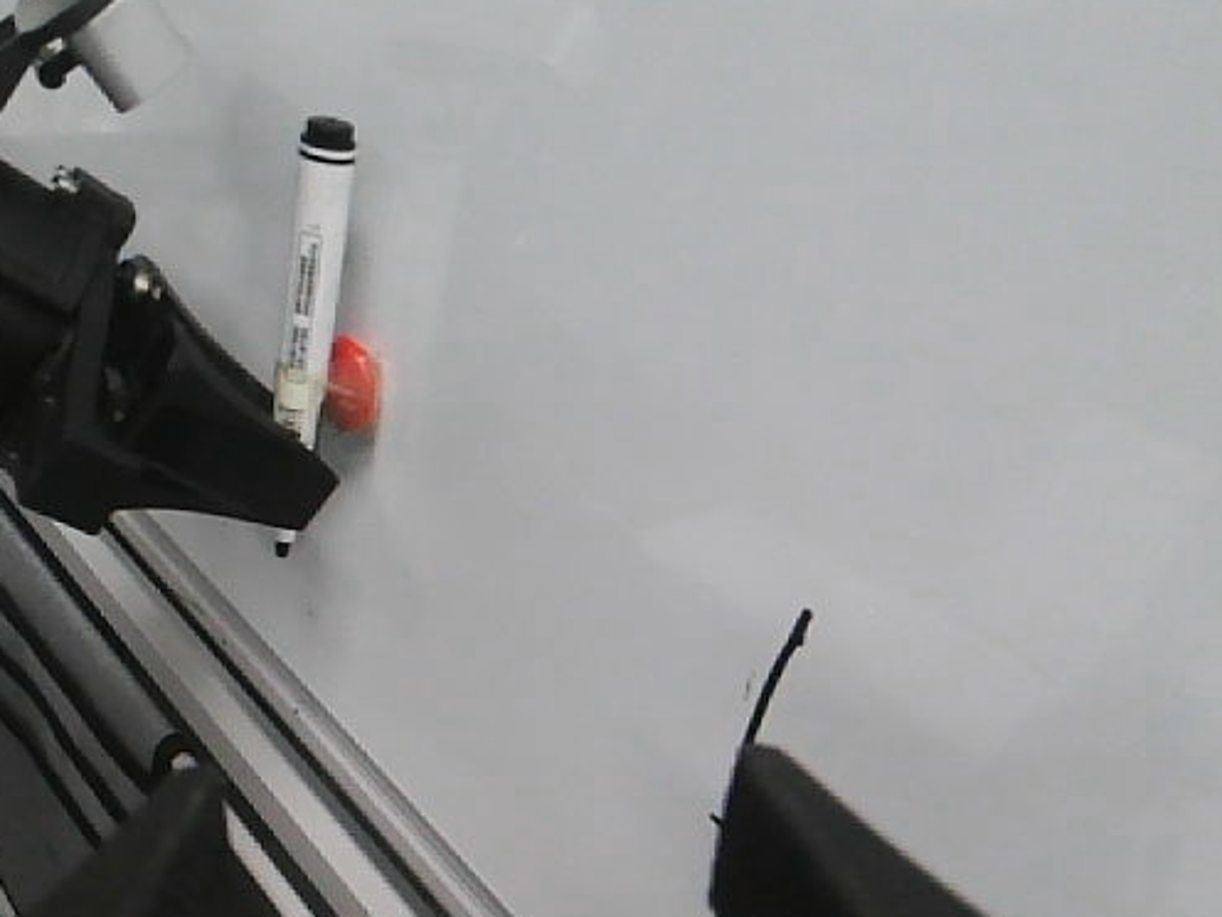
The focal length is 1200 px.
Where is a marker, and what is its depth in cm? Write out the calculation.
Location: (331, 139)
Opposite edges: (296, 438), (331, 120)
Span in pixels = √((331 - 296)² + (438 - 120)²) = 320 px
Real span ≈ 9.1 cm
Distance from the camera = focal length × real span / span in pixels = 1200 × 9.1 / 320 = 34.1 cm
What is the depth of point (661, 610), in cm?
28.8
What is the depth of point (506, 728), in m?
0.345
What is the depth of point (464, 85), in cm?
30.4
